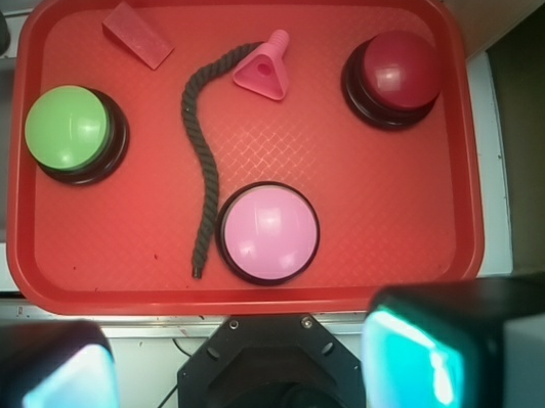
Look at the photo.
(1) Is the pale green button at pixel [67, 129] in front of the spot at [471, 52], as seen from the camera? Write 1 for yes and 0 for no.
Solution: 1
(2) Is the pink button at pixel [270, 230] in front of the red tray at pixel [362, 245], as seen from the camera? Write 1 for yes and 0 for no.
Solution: 1
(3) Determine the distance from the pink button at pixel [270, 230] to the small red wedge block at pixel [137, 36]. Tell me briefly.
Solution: About 219 millimetres apart.
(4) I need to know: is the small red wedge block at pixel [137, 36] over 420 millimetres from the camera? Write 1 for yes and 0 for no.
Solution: 0
